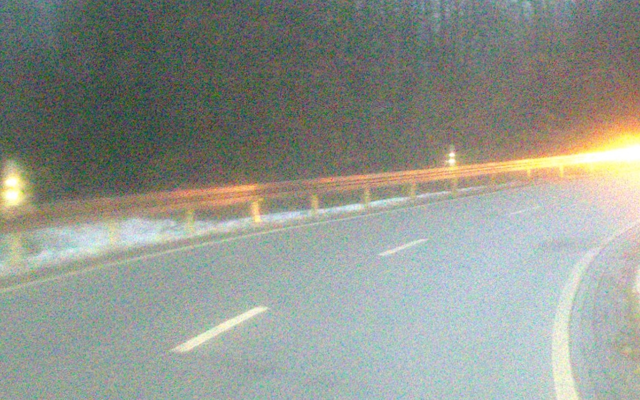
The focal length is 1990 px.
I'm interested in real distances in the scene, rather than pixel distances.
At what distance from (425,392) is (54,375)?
258cm

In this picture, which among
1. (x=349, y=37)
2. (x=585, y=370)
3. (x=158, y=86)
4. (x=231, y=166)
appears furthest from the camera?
(x=349, y=37)

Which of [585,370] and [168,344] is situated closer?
[585,370]

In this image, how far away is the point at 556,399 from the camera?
12.2m

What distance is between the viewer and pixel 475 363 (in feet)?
47.1

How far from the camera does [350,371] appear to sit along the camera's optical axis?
14074 millimetres

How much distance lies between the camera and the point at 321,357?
14723mm

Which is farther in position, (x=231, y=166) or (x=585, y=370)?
(x=231, y=166)

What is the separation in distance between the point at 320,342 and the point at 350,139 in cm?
4303

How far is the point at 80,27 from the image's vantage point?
42.4 m

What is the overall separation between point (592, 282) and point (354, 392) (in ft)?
32.5

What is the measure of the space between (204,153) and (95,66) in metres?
3.76

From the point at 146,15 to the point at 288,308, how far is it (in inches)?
1022

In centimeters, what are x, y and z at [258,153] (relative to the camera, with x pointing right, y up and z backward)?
(-153, 114, -4940)

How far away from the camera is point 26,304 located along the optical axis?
18686 millimetres

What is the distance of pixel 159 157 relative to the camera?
47.6 metres

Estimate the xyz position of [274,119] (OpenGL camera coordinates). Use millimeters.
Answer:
(-1145, 2030, -50461)

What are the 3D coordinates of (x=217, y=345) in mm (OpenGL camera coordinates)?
(-802, -1130, -15563)

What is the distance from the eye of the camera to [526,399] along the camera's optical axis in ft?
40.4

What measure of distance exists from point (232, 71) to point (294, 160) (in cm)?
296

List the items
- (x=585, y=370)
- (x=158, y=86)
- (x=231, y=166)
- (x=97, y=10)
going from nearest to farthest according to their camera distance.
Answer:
1. (x=585, y=370)
2. (x=97, y=10)
3. (x=158, y=86)
4. (x=231, y=166)

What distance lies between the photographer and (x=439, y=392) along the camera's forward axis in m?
12.6

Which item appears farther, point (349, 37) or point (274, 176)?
point (349, 37)
